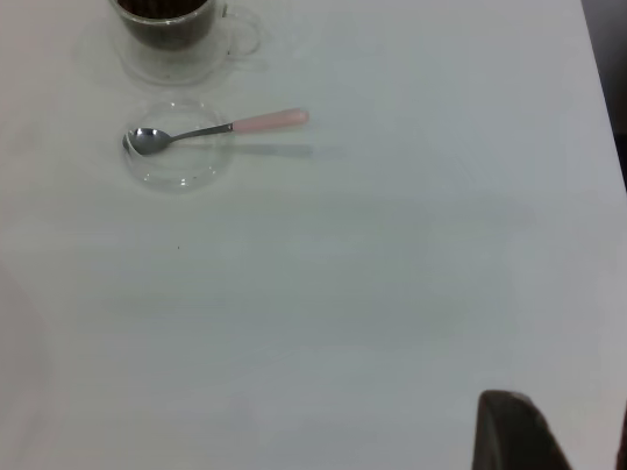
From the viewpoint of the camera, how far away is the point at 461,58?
0.623m

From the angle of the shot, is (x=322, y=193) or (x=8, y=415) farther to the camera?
(x=322, y=193)

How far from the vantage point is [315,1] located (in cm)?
65.2

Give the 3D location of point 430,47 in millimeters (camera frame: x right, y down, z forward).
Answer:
(103, -164, 628)

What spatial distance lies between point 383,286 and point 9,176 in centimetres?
30.1

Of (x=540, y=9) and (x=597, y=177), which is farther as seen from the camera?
(x=540, y=9)

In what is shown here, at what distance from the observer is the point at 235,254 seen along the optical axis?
522 mm

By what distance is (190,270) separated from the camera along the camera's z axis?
51.5 centimetres

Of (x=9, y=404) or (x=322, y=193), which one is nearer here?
(x=9, y=404)

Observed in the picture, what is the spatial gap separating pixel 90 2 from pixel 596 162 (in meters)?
0.458

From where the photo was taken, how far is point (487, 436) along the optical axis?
110 mm

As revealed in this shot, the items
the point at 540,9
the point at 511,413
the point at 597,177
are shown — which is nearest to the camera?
the point at 511,413

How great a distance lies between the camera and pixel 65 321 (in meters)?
0.492

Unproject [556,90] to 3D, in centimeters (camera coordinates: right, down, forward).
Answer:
(20.4, -12.2, 60.8)

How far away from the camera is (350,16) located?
644mm

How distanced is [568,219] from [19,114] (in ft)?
1.455

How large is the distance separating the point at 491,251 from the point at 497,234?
0.053 ft

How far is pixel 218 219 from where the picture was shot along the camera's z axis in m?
0.536

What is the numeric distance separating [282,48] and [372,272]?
9.04 inches

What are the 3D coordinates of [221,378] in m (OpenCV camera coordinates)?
(-0.062, 0.097, 0.476)

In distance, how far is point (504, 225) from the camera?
0.542 m

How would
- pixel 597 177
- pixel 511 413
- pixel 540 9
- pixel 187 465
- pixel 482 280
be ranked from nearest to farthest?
pixel 511 413 → pixel 187 465 → pixel 482 280 → pixel 597 177 → pixel 540 9

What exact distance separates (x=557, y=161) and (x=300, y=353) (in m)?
0.261
